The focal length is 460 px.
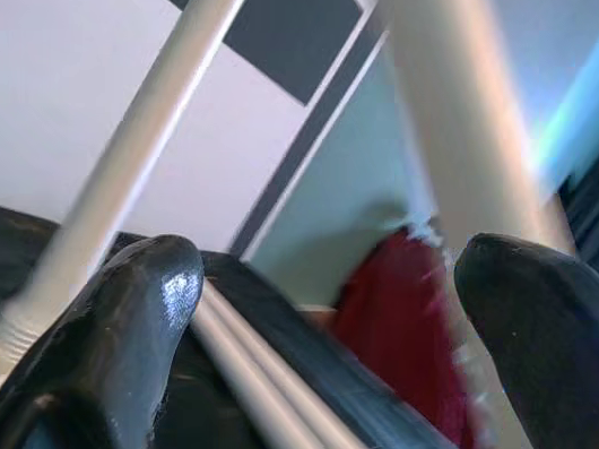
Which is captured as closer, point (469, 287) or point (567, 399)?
point (567, 399)

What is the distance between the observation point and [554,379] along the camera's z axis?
2.75 inches

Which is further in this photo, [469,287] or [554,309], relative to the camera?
[469,287]

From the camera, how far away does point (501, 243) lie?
0.295ft

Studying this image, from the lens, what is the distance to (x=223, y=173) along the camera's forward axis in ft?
2.875

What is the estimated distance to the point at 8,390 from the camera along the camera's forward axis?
5.8 centimetres

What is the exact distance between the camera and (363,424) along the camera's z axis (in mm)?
566

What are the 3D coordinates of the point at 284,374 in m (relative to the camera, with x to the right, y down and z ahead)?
(-0.018, 0.185, 0.561)

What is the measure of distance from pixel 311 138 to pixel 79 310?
0.984m

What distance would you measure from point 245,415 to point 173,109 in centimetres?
31.0

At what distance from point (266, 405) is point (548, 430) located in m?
0.433

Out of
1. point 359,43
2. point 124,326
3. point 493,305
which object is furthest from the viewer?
point 359,43

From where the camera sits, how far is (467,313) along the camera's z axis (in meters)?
0.097

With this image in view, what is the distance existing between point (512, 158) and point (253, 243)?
2.938 feet

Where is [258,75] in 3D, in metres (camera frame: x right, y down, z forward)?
(-0.073, -0.266, 0.818)

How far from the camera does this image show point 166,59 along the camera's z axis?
352 mm

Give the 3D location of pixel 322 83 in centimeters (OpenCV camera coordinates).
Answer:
(4.9, -29.6, 96.3)

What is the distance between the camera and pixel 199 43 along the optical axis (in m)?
0.350

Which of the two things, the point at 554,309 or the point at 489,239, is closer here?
the point at 554,309

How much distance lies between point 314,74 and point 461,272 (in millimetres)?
894

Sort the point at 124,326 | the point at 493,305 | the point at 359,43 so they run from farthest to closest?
the point at 359,43
the point at 493,305
the point at 124,326

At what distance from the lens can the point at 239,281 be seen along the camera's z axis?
0.835m
